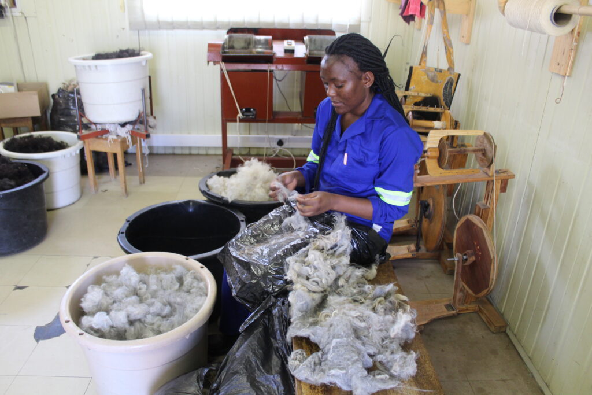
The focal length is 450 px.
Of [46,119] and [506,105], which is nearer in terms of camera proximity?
[506,105]

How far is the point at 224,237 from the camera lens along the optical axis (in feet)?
7.54

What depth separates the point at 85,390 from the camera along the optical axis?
5.66ft

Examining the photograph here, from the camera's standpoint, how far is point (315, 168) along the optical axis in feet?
6.30

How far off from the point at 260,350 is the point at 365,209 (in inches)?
22.7

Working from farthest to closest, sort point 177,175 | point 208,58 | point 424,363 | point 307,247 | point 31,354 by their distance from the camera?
point 177,175, point 208,58, point 31,354, point 307,247, point 424,363

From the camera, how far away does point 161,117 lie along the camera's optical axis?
4.00m

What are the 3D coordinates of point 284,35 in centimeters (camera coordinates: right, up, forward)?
(-9, 129, 361)

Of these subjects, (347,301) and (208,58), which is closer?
(347,301)

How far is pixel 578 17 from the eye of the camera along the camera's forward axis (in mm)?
1483

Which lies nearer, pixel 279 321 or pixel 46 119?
pixel 279 321

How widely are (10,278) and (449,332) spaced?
2.22m

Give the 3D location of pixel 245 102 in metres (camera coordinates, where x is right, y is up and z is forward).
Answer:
(-0.36, 0.67, 3.20)

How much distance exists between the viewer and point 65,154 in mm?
2990

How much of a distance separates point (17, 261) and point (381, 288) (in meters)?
2.13

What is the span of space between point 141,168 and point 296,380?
2670 millimetres

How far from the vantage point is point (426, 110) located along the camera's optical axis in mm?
2572

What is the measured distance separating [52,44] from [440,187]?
3.26 metres

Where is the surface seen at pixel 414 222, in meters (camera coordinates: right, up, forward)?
(0.73, -0.15, 2.79)

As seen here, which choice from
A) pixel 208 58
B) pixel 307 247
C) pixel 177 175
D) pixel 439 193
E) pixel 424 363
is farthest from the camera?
pixel 177 175

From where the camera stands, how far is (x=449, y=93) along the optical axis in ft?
8.46

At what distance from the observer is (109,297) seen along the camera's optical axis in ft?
5.13

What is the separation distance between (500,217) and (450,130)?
52 cm
